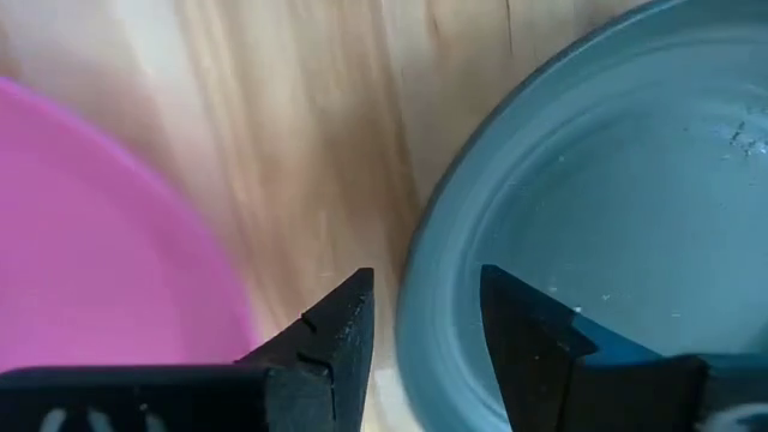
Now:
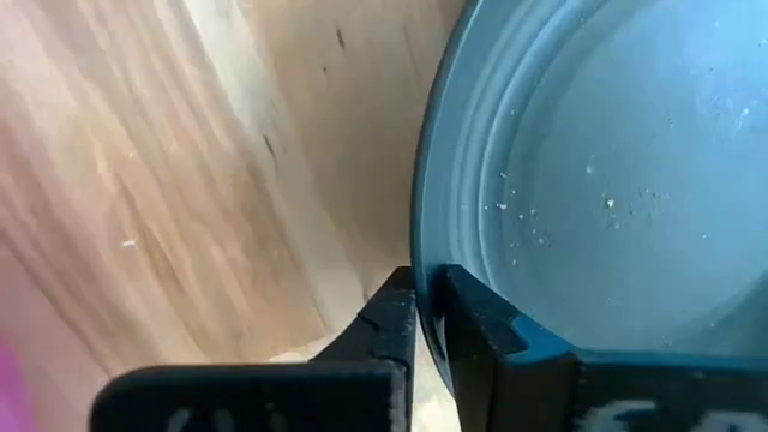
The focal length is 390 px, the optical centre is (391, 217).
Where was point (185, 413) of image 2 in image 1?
on the gripper
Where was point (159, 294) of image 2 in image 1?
hidden
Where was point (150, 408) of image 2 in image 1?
on the gripper
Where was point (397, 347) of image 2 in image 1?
on the gripper
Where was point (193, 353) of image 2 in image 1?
hidden
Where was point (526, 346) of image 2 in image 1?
on the gripper
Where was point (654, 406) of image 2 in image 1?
on the gripper
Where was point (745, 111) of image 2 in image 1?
out of view
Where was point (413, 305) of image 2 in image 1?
on the gripper
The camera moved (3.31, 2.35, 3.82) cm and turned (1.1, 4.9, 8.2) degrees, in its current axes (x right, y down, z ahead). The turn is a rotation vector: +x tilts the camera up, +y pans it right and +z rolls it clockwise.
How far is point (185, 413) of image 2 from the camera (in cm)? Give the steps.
In image 1: it moves with the camera, so can't triangulate
Depth: about 3.6 cm
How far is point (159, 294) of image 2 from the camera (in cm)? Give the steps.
In image 1: hidden, so can't triangulate
Depth: about 11.0 cm
